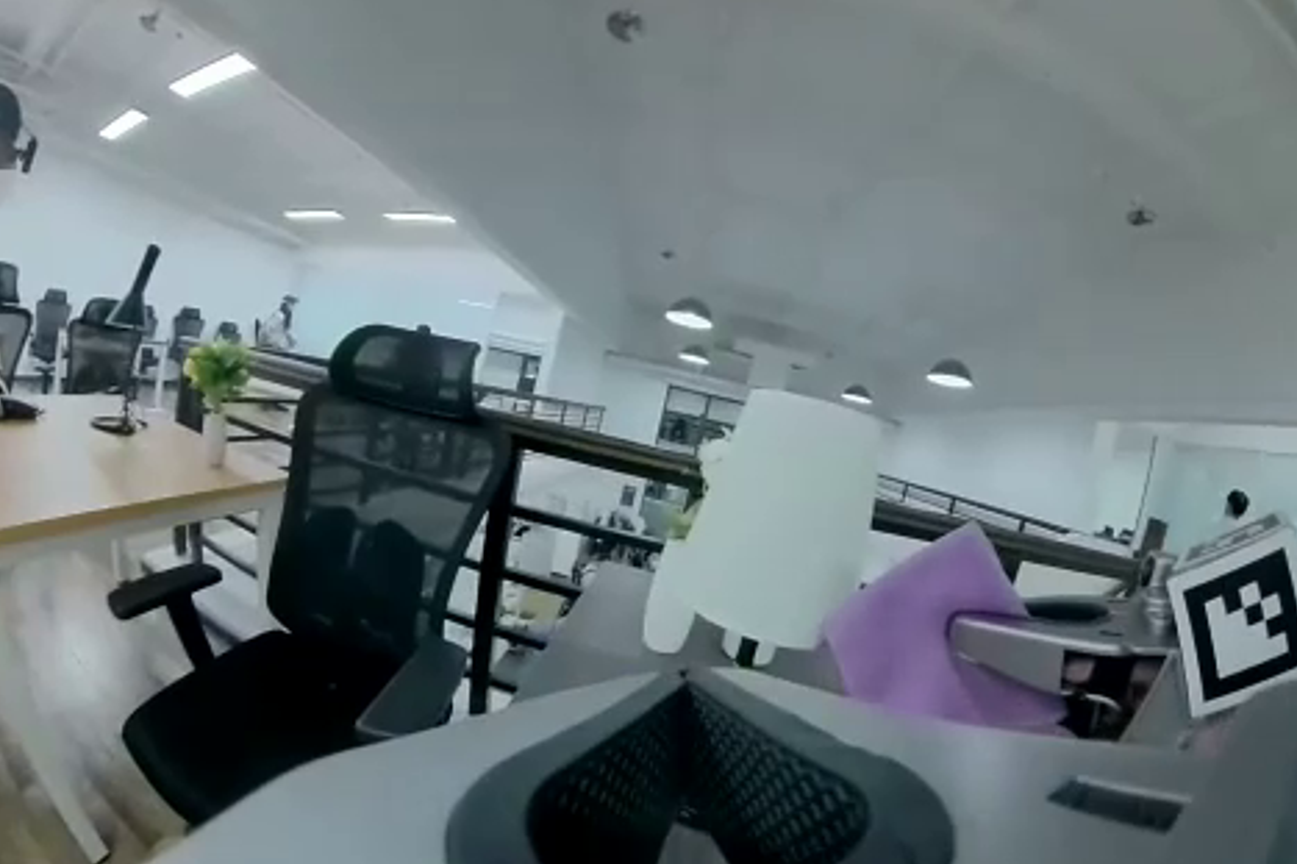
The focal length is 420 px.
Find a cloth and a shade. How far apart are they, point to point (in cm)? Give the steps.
Cloth: at (890, 634), depth ~ 23.5 cm
Shade: at (779, 545), depth ~ 28.2 cm
Gap across the image ~ 8.0 cm
Depth gap = 28.2 - 23.5 = 4.7 cm
Distance = sqrt(gap across the image**2 + depth gap**2) = sqrt(8.0**2 + 4.7**2) = 9.3 cm
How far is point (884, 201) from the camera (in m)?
3.08
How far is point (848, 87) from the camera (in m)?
2.13
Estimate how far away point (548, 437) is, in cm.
95.5
